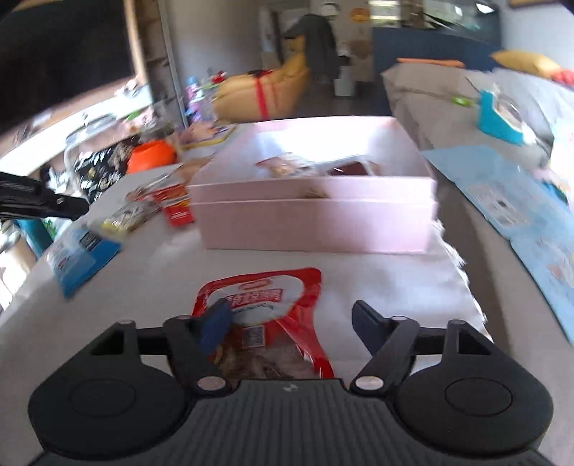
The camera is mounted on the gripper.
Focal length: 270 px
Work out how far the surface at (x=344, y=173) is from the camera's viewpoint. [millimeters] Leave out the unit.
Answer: 266
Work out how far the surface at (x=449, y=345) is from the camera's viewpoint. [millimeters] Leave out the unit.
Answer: 67
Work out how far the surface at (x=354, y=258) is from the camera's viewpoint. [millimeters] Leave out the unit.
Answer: 214
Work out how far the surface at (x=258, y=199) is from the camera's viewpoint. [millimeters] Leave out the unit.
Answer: 207
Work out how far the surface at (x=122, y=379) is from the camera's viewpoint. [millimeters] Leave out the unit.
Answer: 50
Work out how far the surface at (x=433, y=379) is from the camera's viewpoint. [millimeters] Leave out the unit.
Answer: 53
